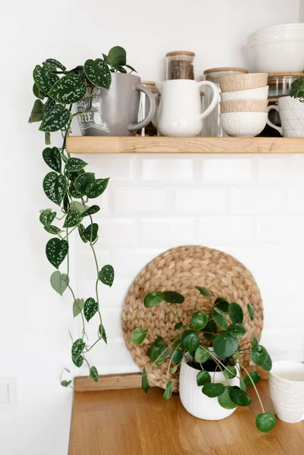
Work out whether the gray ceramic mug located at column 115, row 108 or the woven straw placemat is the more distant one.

woven straw placemat

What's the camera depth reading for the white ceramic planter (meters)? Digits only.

1.71

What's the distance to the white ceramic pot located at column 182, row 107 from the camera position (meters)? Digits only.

1.57

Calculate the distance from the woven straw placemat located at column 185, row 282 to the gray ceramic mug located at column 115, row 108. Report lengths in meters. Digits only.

0.50

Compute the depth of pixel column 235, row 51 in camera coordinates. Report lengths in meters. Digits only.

1.75

